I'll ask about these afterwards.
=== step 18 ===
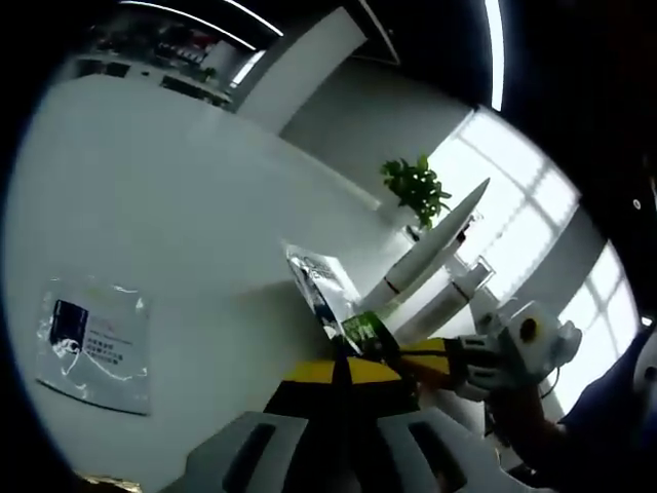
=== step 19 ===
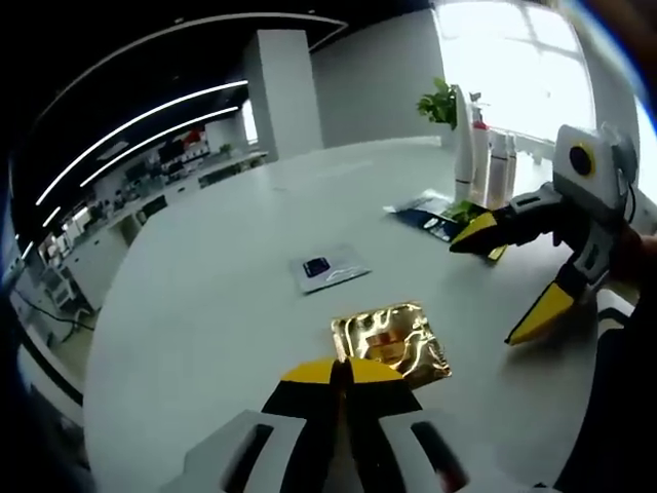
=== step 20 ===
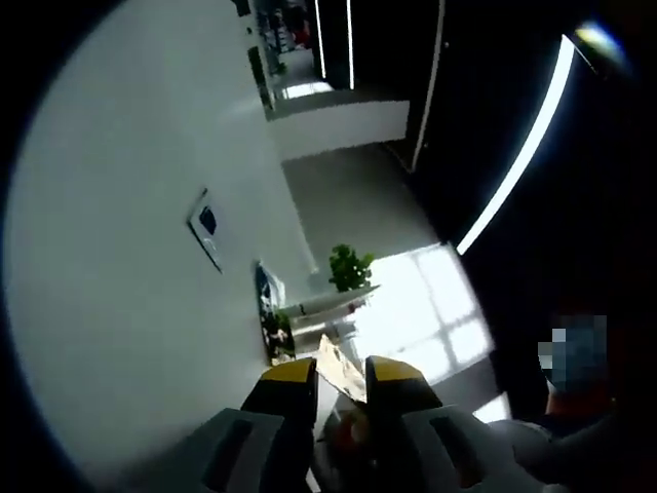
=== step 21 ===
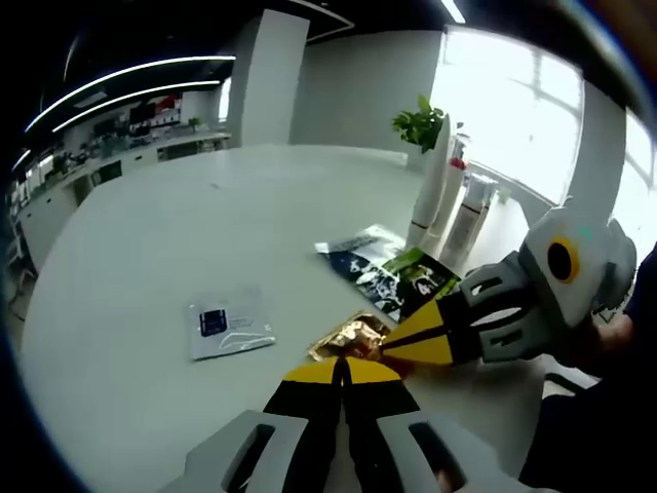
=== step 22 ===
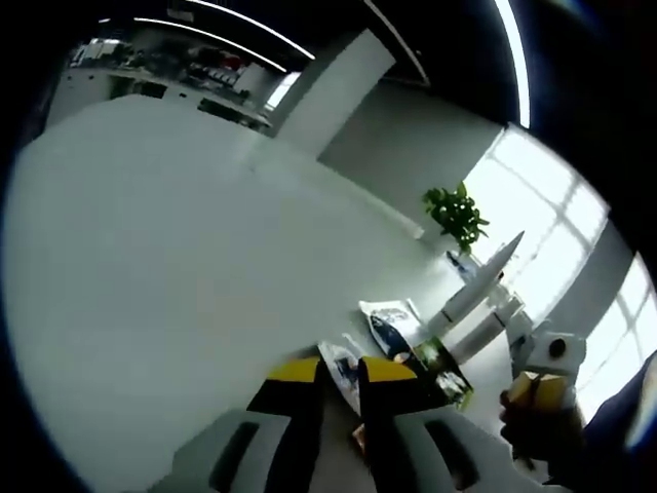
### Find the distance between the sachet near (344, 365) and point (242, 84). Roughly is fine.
6009mm.

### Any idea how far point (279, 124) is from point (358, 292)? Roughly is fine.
2655mm.

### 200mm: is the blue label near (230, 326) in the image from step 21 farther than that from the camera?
No.

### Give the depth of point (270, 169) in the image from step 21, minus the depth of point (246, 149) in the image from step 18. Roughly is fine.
146mm.

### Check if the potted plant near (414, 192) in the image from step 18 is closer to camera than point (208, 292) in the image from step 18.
No.

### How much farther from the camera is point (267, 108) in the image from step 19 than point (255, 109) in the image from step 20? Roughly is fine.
1518mm.

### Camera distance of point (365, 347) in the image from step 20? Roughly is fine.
2322mm.

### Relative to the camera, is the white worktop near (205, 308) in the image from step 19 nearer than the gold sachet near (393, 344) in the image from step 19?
No.

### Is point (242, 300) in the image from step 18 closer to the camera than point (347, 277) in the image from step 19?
Yes.

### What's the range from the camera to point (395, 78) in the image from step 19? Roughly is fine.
1818mm.

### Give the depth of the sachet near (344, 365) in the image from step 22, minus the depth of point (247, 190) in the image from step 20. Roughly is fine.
-210mm.

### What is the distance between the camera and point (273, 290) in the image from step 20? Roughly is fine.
341mm.

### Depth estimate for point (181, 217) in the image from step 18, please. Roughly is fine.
129mm.

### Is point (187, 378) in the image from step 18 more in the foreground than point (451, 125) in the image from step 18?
Yes.

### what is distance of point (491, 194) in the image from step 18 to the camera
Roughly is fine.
1787mm.

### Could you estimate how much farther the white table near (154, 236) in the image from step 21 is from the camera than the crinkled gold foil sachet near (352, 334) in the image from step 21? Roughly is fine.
61mm.

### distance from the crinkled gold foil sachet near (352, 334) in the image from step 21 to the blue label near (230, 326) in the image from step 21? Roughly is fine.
94mm.

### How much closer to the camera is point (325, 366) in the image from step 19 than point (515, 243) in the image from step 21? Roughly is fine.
318mm.

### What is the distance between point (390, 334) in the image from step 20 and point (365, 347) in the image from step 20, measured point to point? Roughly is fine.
325mm.

